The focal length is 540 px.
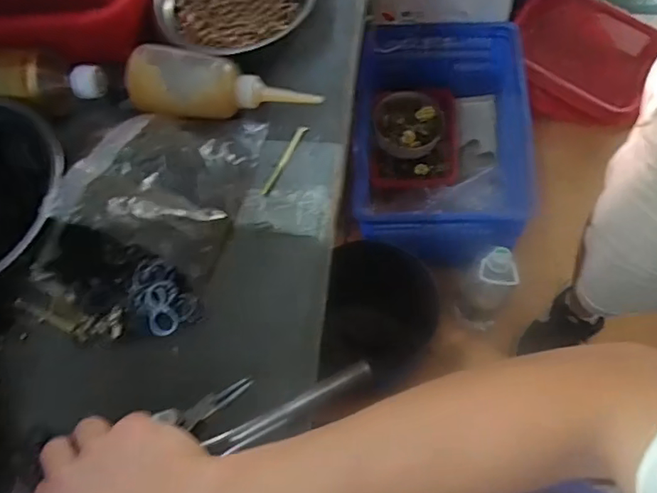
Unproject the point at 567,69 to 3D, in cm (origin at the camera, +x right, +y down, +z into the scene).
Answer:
(58.5, -43.4, 128.7)

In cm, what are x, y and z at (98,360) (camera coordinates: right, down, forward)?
(-19.3, 9.6, 47.1)

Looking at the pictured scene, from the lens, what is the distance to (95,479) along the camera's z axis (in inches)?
13.09

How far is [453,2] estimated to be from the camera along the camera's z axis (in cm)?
113.4

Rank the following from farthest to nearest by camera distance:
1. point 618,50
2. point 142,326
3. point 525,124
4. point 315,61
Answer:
point 618,50 → point 525,124 → point 315,61 → point 142,326

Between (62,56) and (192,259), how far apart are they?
0.867ft

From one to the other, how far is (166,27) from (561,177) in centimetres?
108.3

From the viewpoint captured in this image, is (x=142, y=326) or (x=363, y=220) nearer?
(x=142, y=326)

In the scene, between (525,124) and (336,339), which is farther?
(525,124)

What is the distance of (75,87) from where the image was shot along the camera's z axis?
0.555 meters

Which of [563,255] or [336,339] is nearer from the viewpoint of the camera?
[336,339]

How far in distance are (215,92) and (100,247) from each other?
0.177 metres

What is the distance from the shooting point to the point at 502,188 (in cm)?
113.8

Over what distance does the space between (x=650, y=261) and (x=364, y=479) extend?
0.427m

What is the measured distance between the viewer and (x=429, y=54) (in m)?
1.257

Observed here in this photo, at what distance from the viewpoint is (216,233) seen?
0.480 metres

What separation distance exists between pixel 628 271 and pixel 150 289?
515 mm

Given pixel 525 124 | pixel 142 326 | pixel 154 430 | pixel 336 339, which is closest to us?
pixel 154 430

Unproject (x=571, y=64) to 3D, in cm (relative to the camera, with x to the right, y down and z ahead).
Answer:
(59.6, -44.6, 128.6)

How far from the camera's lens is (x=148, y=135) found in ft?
1.638

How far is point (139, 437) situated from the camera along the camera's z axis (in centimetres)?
34.6

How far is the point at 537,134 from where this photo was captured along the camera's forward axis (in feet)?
4.398

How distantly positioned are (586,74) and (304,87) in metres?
1.017
